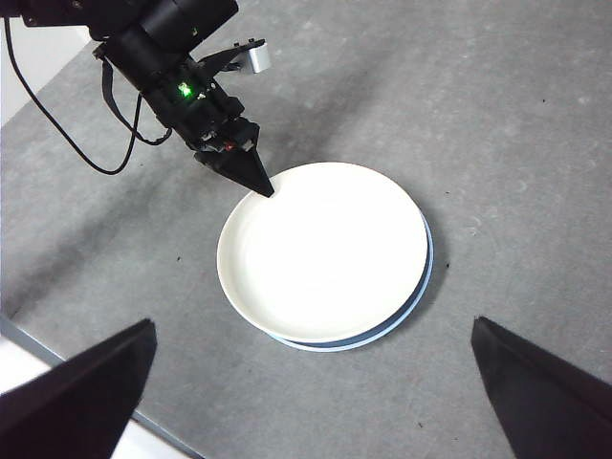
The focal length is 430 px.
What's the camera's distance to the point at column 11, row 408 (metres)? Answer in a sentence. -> The point at column 11, row 408 has a depth from the camera of 0.077 m.
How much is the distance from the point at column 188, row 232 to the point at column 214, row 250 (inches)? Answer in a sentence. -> Going straight from the point at column 188, row 232 to the point at column 214, row 250 covers 1.8 in.
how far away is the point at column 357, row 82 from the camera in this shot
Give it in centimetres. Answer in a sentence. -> The estimated depth of the point at column 357, row 82 from the camera is 58.5 cm.
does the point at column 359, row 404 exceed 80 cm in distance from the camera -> no
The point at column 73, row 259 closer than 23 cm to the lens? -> no
